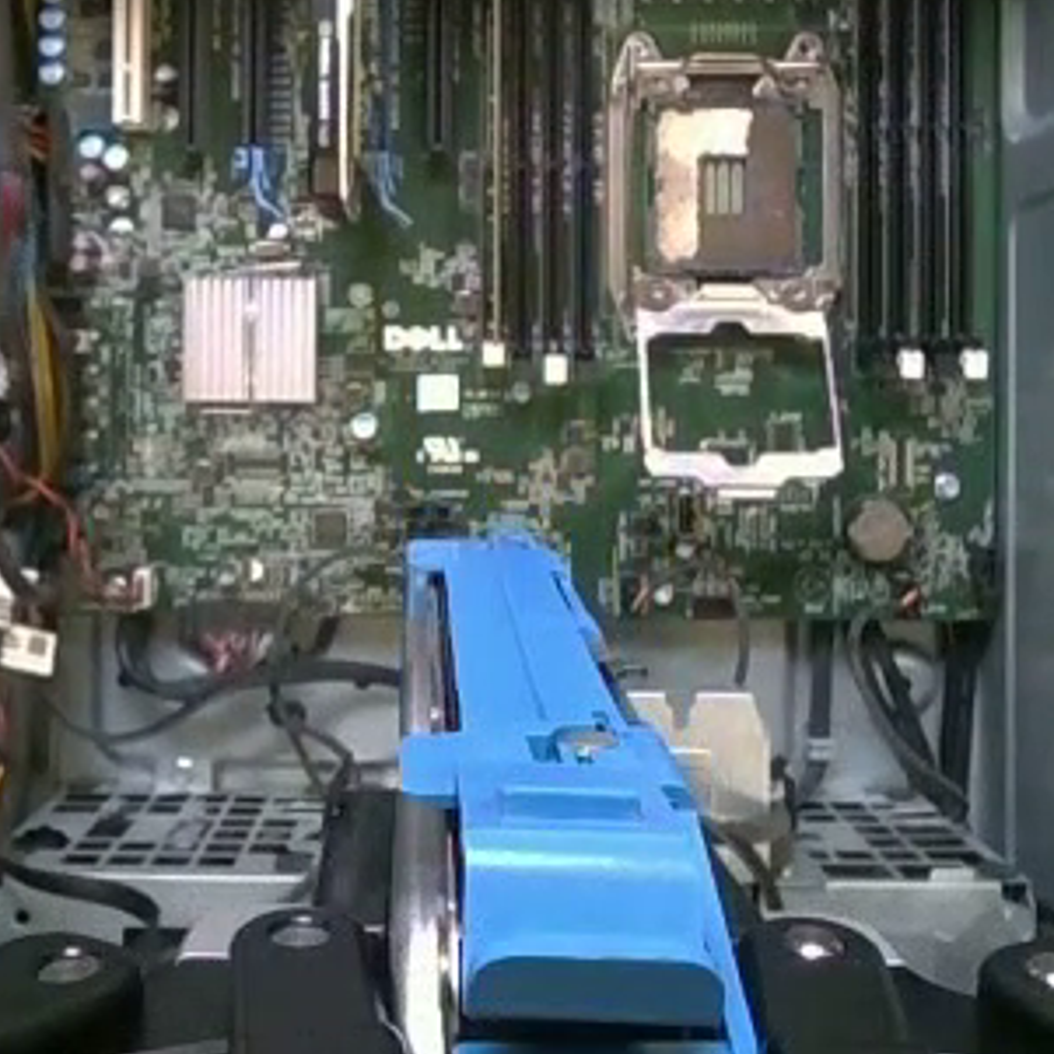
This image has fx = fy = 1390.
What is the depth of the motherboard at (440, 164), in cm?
47.0
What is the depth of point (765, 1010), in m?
0.103
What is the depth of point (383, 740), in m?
0.481
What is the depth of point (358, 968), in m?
0.107
